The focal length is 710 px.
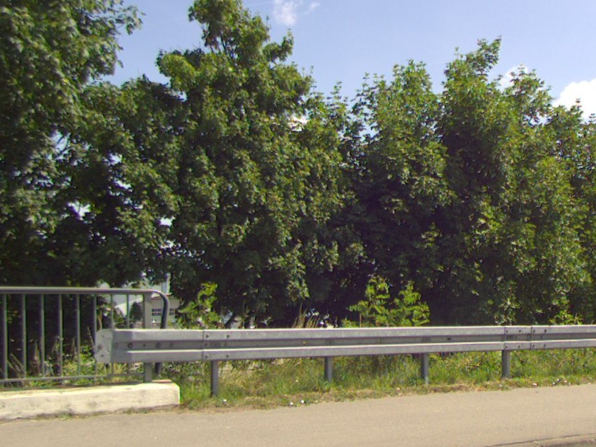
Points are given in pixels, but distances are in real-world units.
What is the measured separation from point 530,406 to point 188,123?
5572 mm

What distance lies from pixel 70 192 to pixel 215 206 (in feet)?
8.47

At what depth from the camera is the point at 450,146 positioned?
12.0 m

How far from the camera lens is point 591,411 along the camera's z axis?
6.78 m

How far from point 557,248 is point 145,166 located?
6665 mm

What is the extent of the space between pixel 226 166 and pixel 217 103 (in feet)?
2.63

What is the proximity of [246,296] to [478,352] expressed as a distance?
326 centimetres

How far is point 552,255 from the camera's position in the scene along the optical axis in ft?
37.8

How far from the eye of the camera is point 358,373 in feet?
28.5

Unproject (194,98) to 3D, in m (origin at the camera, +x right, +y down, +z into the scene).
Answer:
(-1.36, -1.61, 9.91)

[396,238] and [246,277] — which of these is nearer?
[246,277]

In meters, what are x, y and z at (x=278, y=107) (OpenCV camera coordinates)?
(-0.26, -1.60, 10.53)

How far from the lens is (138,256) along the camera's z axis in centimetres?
921

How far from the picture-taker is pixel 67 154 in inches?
504

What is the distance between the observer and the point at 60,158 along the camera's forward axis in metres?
12.6

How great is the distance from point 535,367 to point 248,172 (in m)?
4.56

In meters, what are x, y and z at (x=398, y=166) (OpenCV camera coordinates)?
(1.54, -0.83, 10.81)

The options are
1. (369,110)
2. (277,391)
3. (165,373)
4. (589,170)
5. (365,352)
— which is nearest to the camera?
(277,391)

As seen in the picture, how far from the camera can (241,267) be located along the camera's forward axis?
9596 mm

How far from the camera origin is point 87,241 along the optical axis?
33.4ft

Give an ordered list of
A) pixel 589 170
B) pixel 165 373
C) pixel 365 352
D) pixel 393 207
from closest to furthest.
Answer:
1. pixel 165 373
2. pixel 365 352
3. pixel 393 207
4. pixel 589 170

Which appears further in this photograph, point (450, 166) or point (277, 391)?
point (450, 166)

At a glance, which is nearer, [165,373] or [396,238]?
[165,373]
